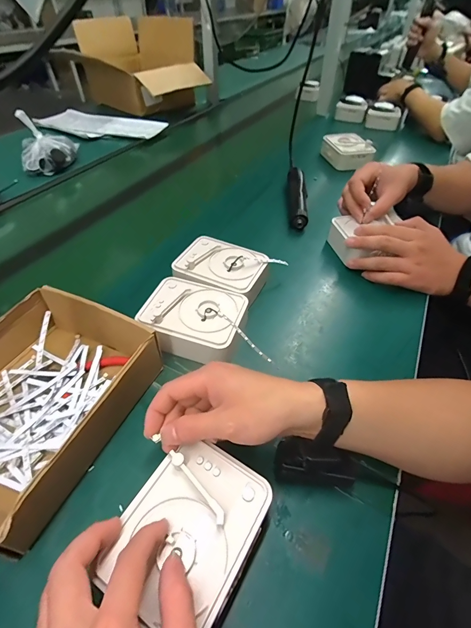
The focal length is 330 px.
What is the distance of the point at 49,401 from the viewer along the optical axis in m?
0.36

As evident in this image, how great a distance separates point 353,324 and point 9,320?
439mm

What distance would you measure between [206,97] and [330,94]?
465mm

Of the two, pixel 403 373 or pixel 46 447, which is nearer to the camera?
pixel 46 447

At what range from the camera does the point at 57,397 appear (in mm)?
362

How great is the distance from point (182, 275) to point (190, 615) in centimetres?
36.0

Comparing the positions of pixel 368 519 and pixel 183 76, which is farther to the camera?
pixel 183 76

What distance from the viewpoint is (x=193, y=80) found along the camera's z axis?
111.6 cm

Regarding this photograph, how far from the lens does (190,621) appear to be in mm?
205

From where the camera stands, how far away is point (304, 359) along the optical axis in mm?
434

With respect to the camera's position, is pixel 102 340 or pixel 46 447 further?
pixel 102 340

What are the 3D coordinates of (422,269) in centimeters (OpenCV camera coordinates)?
(27.9, -6.6, 48.6)

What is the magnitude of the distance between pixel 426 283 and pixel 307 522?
1.238 ft

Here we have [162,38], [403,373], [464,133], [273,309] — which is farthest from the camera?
[162,38]

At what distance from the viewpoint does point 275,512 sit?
30.7 centimetres

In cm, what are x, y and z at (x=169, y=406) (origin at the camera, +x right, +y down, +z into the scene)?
(-6.0, 8.4, 29.9)

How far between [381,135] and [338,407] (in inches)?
42.37

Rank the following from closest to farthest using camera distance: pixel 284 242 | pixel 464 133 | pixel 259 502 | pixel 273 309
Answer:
1. pixel 259 502
2. pixel 273 309
3. pixel 284 242
4. pixel 464 133

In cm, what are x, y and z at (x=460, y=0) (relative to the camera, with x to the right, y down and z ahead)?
(22.5, -31.3, 31.7)

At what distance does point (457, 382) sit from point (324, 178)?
696 millimetres

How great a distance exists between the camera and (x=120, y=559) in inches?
8.30

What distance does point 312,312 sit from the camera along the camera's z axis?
481 mm

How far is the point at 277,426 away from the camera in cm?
27.5
